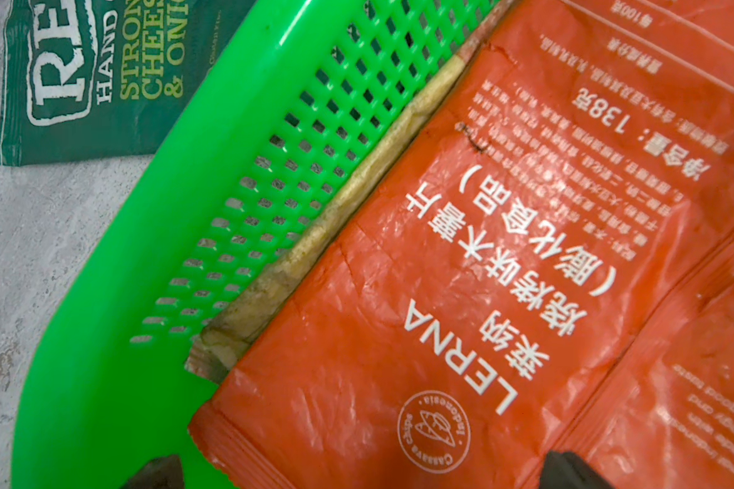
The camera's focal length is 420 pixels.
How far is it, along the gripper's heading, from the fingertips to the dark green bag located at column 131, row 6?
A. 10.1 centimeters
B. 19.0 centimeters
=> B. 19.0 centimeters
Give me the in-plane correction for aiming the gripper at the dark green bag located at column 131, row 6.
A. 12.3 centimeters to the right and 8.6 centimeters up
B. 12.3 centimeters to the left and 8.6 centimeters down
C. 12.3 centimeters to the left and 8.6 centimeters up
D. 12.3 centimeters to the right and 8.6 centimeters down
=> C. 12.3 centimeters to the left and 8.6 centimeters up
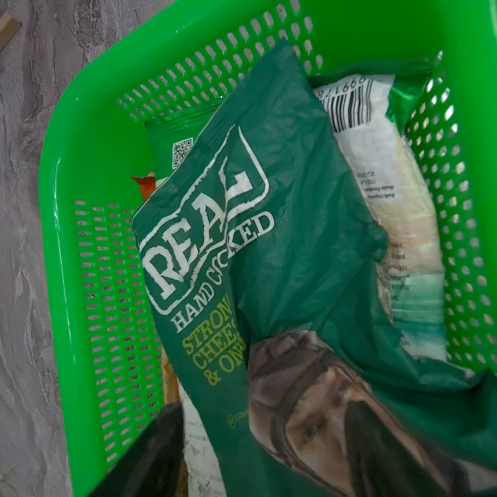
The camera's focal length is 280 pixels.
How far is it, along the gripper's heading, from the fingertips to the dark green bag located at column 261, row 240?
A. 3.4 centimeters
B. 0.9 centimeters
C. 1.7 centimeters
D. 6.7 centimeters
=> D. 6.7 centimeters
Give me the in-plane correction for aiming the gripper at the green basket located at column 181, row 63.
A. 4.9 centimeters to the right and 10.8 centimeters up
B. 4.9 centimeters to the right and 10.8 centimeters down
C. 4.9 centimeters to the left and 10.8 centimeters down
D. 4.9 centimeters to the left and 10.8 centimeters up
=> D. 4.9 centimeters to the left and 10.8 centimeters up
